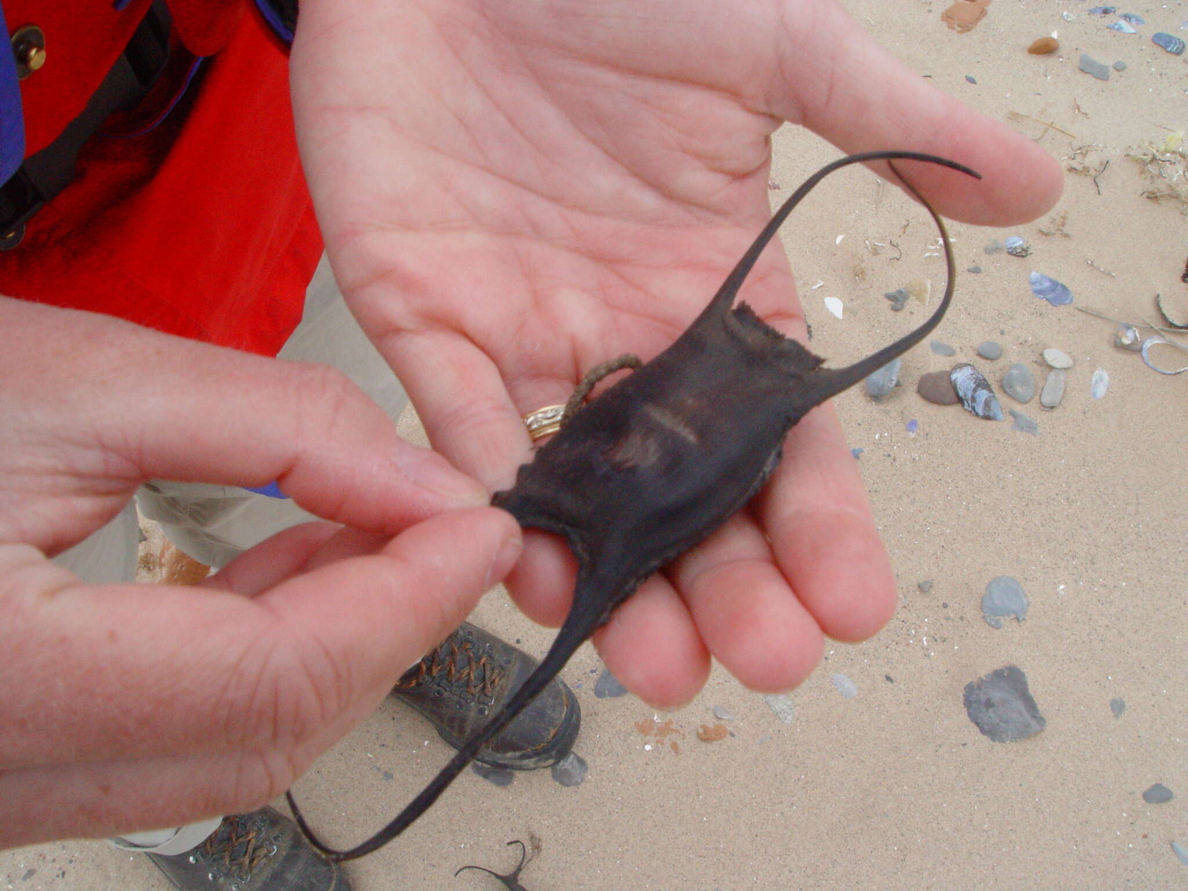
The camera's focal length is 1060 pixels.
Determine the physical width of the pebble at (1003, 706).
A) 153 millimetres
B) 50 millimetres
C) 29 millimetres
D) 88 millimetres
B) 50 millimetres
